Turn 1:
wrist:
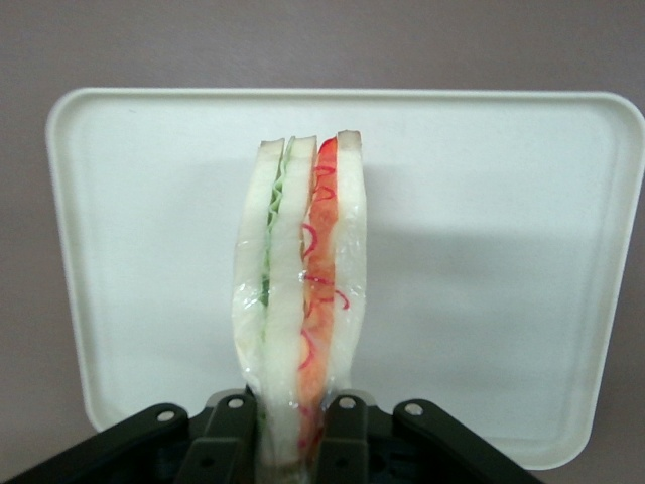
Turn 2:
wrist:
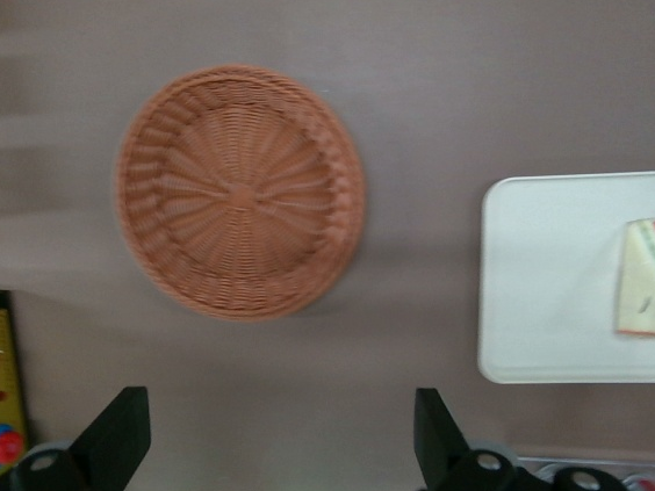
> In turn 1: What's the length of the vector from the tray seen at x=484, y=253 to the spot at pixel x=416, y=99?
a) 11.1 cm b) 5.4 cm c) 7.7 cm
a) 11.1 cm
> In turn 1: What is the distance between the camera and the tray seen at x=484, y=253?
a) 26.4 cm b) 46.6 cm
a) 26.4 cm
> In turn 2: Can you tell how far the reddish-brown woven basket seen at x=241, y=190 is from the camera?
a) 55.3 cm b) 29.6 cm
a) 55.3 cm
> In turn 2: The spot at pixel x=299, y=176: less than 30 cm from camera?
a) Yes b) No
b) No
